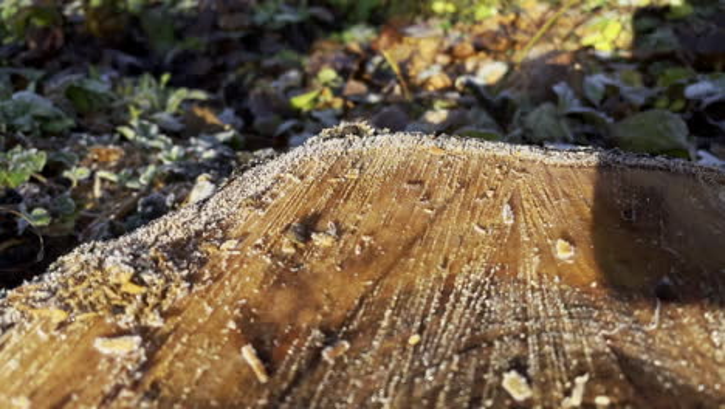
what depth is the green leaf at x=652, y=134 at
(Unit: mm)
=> Approx. 757mm
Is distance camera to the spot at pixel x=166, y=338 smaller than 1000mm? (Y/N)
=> Y
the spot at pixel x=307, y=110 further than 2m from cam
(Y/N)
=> N
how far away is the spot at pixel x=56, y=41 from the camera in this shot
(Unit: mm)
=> Approx. 1086mm
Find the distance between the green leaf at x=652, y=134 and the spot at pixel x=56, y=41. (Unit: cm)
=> Approx. 67.5cm
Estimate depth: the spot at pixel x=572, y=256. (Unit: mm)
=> Approx. 523mm
